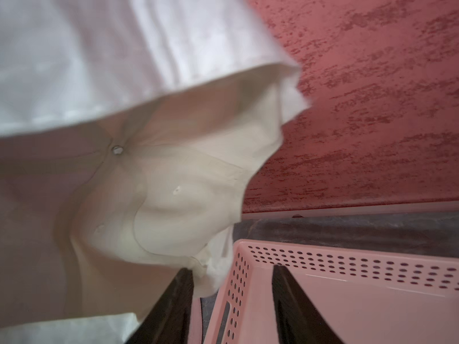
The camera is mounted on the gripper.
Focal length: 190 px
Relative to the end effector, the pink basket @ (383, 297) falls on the right.
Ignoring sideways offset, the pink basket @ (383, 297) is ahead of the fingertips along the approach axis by 11.6 cm.
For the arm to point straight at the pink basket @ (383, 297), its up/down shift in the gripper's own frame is 20.3 cm down.
